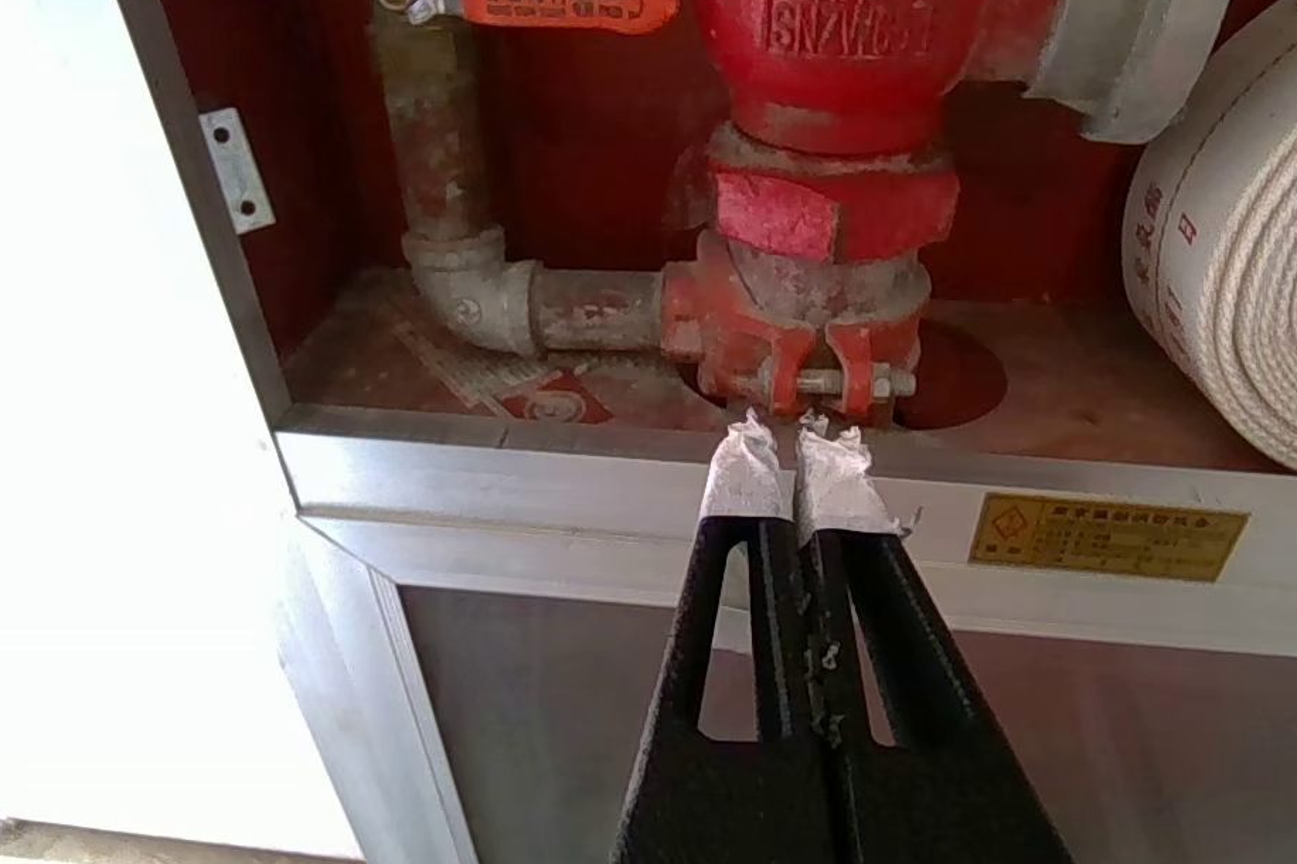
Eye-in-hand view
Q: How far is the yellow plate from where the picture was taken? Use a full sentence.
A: The yellow plate lies at roughly 13.0 in from the camera.
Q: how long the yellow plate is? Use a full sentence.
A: In the real world, the longest dimension of the yellow plate is about 3.7 in.
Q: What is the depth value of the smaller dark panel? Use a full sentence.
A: The depth of the smaller dark panel is 16.7 in.
